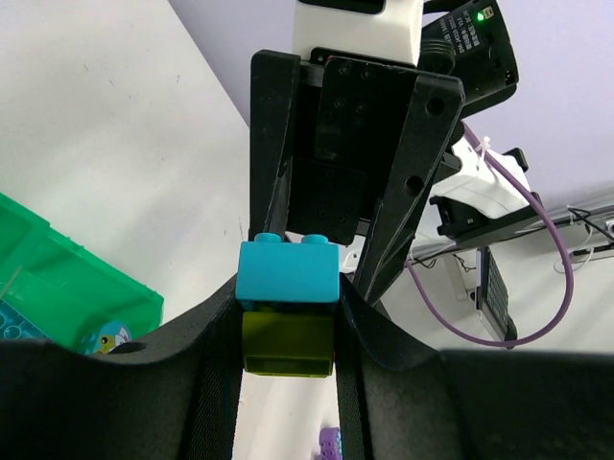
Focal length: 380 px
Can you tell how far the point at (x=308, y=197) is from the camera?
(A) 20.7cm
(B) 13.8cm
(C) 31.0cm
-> (A)
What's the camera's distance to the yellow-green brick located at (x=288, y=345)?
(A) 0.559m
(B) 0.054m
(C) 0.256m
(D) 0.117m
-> (D)
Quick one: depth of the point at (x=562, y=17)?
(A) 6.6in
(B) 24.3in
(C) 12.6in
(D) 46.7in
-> (B)
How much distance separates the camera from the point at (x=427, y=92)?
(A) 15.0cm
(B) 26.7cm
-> (A)
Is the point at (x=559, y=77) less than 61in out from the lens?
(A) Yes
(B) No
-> (A)
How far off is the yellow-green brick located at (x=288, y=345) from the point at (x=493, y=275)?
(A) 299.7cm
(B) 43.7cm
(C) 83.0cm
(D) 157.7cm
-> (C)
